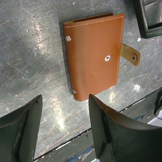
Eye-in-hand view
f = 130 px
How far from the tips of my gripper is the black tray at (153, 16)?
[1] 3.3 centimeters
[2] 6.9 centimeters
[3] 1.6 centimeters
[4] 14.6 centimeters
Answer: 4
